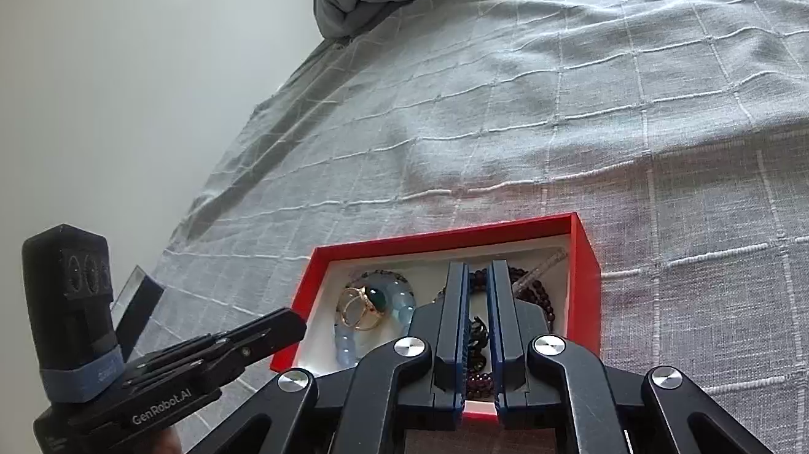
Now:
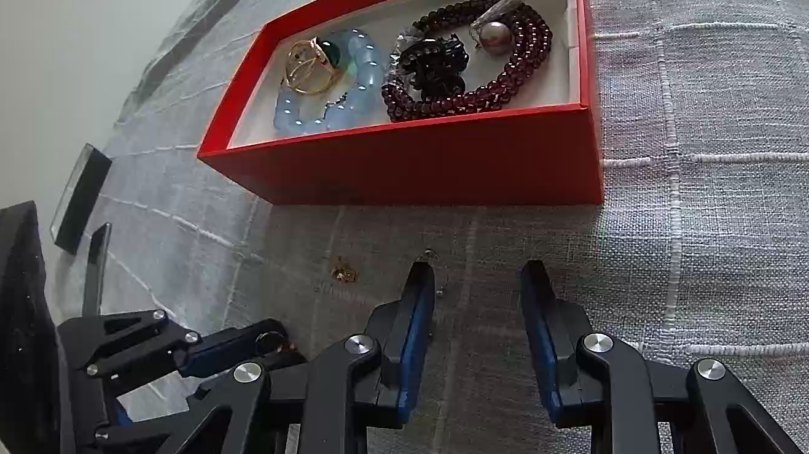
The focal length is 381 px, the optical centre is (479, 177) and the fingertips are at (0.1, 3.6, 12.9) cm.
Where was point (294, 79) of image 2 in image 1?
[347, 316]
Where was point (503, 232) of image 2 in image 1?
[517, 453]
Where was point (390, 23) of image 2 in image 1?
[424, 271]
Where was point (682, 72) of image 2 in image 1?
[673, 311]
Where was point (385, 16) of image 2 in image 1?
[420, 264]
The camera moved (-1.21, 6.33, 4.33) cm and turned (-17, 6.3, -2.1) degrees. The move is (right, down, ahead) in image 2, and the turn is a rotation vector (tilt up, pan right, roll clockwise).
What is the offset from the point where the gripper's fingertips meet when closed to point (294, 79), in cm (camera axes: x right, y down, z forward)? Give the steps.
In image 1: (347, 316)
Lens distortion: too large to triangulate
Estimated depth ≈ 16.5 cm
Right of the camera ≈ -9.0 cm
Down from the camera ≈ -4.8 cm
Offset = (right, down, depth) − fingertips = (-9.0, -4.8, 16.5) − (0.1, 3.6, 12.9) = (-9.1, -8.4, 3.6) cm
Between the fingers? no
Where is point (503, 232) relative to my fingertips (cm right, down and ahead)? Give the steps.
In image 1: (517, 453)
Lens distortion: too large to triangulate
Estimated depth ≈ 13.7 cm
Right of the camera = (x − centre x) × depth ÷ focal length = (503 − 479) × 13.7 ÷ 381 = 0.9 cm
Down from the camera = (y − centre y) × depth ÷ focal length = (232 − 177) × 13.7 ÷ 381 = 2.0 cm
Offset = (right, down, depth) − fingertips = (0.9, 2.0, 13.7) − (0.1, 3.6, 12.9) = (0.8, -1.6, 0.8) cm
Between the fingers? maybe
